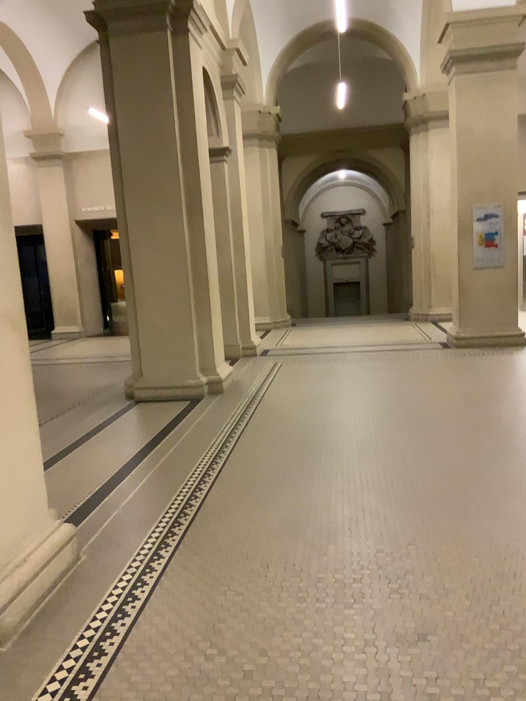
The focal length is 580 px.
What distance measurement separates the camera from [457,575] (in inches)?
102

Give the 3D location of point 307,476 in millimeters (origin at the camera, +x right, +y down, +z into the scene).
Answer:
(301, 894, 3902)

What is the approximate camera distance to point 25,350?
274cm

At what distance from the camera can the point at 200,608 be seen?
2477 millimetres

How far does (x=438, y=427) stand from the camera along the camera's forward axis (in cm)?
473

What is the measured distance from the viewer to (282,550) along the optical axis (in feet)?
9.60

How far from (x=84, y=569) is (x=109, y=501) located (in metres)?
0.80

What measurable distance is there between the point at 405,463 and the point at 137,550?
1.93 m

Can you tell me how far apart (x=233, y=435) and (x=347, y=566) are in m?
2.23

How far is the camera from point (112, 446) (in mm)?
4754

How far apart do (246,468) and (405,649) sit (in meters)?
2.08

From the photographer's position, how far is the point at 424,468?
390 centimetres

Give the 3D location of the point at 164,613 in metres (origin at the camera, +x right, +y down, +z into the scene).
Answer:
(-0.41, 1.14, 2.46)

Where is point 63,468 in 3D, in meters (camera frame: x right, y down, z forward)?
(-1.47, 0.93, 4.31)

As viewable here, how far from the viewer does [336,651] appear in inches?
85.0

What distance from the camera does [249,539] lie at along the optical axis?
10.0 ft

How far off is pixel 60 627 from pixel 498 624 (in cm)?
175
